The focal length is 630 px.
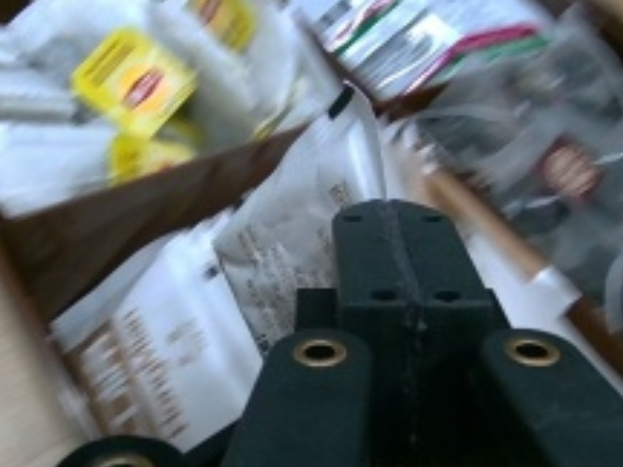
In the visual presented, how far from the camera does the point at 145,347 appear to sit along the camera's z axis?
0.16 metres

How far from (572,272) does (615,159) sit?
4.6cm

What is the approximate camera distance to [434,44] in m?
0.24

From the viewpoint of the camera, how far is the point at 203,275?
0.17 metres

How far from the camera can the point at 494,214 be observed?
0.18 metres

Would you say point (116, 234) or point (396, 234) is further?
point (116, 234)

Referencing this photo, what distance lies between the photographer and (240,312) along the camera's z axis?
0.521ft

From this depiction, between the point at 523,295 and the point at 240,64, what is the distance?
11.9 centimetres

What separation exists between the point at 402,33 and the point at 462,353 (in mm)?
185

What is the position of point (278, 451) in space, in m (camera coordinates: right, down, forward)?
(-0.003, 0.021, 0.060)

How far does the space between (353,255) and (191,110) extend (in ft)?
0.41

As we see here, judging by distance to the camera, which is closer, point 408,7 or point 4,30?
point 4,30

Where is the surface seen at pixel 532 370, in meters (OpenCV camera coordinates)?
(0.027, 0.016, 0.073)

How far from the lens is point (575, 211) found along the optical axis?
0.18 m

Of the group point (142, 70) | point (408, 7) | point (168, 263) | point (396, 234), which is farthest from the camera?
point (408, 7)

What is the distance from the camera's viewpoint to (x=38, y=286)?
0.17 metres

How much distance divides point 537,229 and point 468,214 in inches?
0.89

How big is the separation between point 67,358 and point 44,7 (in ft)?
0.38

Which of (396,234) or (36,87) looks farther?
(36,87)

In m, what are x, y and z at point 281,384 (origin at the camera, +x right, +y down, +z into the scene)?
(-0.003, 0.017, 0.071)

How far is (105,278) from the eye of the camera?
0.18 meters

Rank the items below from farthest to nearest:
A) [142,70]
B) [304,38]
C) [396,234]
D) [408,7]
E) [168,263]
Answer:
[408,7] → [304,38] → [142,70] → [168,263] → [396,234]

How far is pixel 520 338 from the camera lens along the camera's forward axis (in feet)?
0.26
